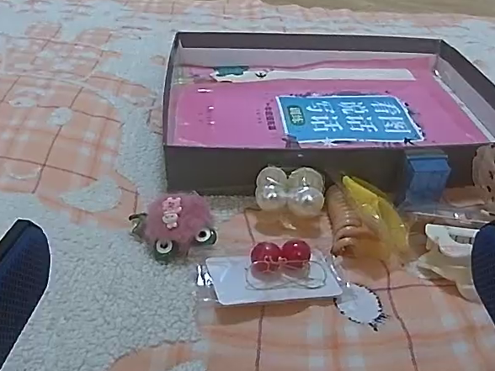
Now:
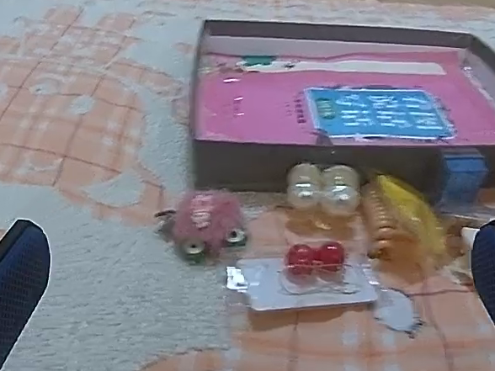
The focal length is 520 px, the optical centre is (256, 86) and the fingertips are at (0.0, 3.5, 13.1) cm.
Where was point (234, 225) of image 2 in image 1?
[203, 225]
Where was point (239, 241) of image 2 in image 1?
[207, 241]
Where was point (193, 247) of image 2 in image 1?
[163, 247]
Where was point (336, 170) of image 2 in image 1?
[301, 172]
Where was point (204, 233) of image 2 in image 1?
[173, 233]
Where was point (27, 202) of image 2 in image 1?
[9, 208]
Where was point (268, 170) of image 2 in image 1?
[238, 174]
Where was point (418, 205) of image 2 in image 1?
[381, 204]
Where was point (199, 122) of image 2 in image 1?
[172, 130]
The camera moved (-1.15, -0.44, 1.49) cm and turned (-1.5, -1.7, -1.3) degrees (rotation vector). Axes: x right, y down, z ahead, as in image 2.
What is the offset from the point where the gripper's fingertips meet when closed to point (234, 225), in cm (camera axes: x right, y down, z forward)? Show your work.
Same point in image 1: (203, 225)
Lens distortion: too large to triangulate
Depth ≈ 27.5 cm
Right of the camera ≈ -1.2 cm
Down from the camera ≈ 7.5 cm
Offset = (right, down, depth) - fingertips = (-1.2, 7.5, 27.5) - (0.0, 3.5, 13.1) = (-1.2, 4.0, 14.4) cm
Is that point where the fingertips would close? no
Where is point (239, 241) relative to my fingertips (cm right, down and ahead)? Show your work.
Same point in image 1: (207, 241)
Lens distortion: too large to triangulate
Depth ≈ 27.2 cm
Right of the camera ≈ -0.9 cm
Down from the camera ≈ 8.4 cm
Offset = (right, down, depth) - fingertips = (-0.9, 8.4, 27.2) - (0.0, 3.5, 13.1) = (-0.9, 4.9, 14.1) cm
Is that point where the fingertips would close? no
